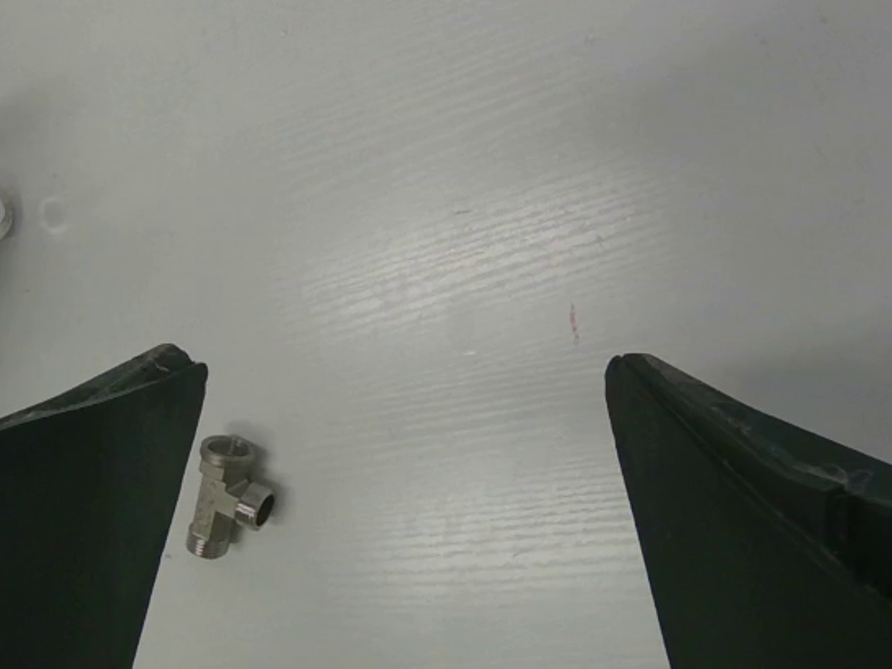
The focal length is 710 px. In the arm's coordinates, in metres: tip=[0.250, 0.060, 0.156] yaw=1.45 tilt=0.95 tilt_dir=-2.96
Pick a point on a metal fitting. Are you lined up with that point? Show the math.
Metal fitting: at (233, 498)
Going straight down, the gripper lands at: (548, 326)
Gap right in the picture ≈ -0.141 m
Gap up in the picture ≈ -0.083 m
Picture right, in the arm's axes = (cos(yaw), sin(yaw)) = (cos(1.45), sin(1.45)) = (0.121, 0.993)
Picture up, in the arm's axes = (-sin(yaw), cos(yaw)) = (-0.993, 0.121)
Move = gap right × picture right + gap up × picture up = -0.141 × (0.121, 0.993) + (-0.083) × (-0.993, 0.121) = (0.065, -0.150) m
Target = tip + move = (0.250, 0.060) + (0.065, -0.150) = (0.315, -0.090) m
Distance to move = √(0.065² + (-0.150)²) = 0.163 m
Lined up (within 0.02 m)? 0.163 ≥ 0.02, so no
